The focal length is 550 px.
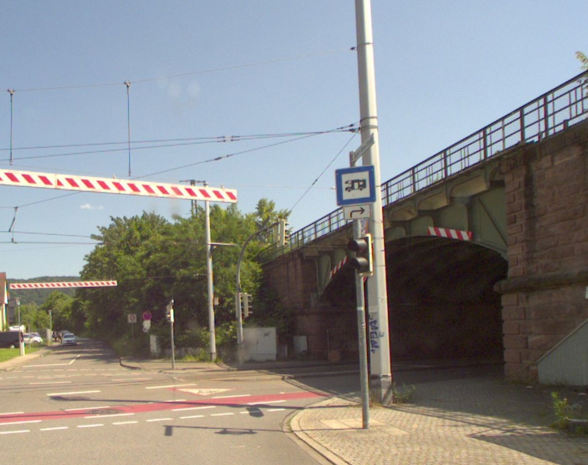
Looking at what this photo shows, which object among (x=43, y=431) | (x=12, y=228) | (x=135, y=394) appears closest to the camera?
(x=43, y=431)

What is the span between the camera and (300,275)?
3066cm

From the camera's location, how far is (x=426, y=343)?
33.6m

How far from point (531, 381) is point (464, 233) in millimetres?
5387

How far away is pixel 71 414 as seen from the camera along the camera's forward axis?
33.4 ft

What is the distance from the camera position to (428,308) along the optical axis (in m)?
33.9

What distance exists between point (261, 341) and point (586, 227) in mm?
17531

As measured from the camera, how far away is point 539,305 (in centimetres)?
1532

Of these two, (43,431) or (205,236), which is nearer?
(43,431)

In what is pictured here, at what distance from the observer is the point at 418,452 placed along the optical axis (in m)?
7.13

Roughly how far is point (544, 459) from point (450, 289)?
30.0 m

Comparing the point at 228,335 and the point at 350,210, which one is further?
the point at 228,335

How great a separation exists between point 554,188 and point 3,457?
13475 mm

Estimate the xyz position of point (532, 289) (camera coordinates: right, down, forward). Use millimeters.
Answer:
(5507, 1536, 15547)

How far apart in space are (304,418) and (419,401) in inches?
121

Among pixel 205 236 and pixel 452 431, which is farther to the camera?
pixel 205 236

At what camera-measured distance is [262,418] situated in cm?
1038

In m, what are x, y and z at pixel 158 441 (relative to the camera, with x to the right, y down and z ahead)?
(-1.97, 3.04, 7.66)

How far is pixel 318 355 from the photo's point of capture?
1150 inches

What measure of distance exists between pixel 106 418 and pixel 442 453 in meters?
5.89

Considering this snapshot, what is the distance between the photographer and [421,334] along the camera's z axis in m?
33.4

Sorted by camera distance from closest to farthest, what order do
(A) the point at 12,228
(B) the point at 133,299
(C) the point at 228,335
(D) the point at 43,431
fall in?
(D) the point at 43,431 → (A) the point at 12,228 → (C) the point at 228,335 → (B) the point at 133,299

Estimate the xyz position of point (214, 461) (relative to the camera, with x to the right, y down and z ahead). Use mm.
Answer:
(-957, 2807, 6576)
